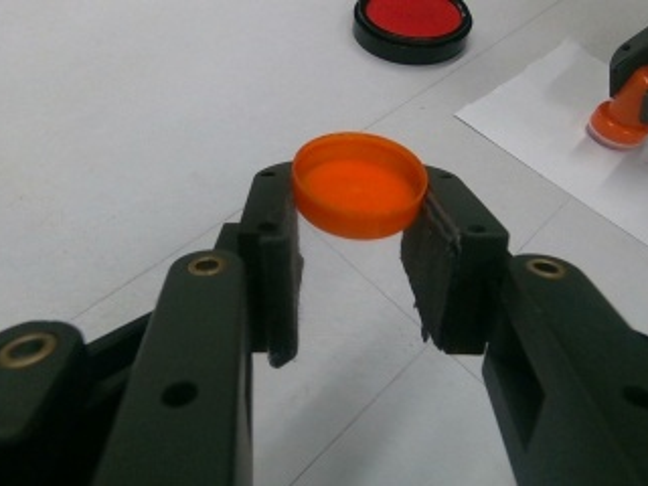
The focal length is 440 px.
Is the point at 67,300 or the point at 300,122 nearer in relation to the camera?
the point at 67,300

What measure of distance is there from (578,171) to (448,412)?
0.441 ft

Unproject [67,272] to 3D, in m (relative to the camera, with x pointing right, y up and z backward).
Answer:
(-0.098, -0.011, -0.167)

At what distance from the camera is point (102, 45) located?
0.823ft

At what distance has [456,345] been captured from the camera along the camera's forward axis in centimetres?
8.9

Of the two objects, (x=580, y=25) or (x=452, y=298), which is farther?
(x=580, y=25)

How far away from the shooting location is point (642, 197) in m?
0.198

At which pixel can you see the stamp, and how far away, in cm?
(624, 116), 20.5 cm

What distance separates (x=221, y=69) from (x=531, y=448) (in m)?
0.233

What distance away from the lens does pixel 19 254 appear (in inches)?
6.72

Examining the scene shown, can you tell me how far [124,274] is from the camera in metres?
0.167

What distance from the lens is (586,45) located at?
0.265m

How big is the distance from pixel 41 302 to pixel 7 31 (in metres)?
0.193

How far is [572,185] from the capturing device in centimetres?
20.0

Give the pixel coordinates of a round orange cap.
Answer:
(359, 185)

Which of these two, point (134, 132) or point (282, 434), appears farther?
point (134, 132)

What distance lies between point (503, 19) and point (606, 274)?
0.187m

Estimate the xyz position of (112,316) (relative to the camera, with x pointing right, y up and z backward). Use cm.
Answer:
(-7.6, -2.7, -15.8)

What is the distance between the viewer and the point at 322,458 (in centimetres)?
13.4
